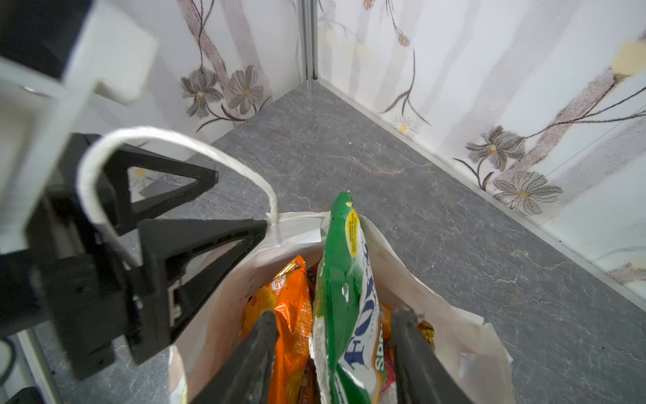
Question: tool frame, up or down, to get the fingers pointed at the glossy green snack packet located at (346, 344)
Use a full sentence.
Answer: In the gripper frame, the vertical direction toward the glossy green snack packet located at (346, 344) is down.

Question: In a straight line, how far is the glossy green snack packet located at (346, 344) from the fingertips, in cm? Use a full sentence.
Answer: The gap from the gripper tips to the glossy green snack packet located at (346, 344) is around 3 centimeters.

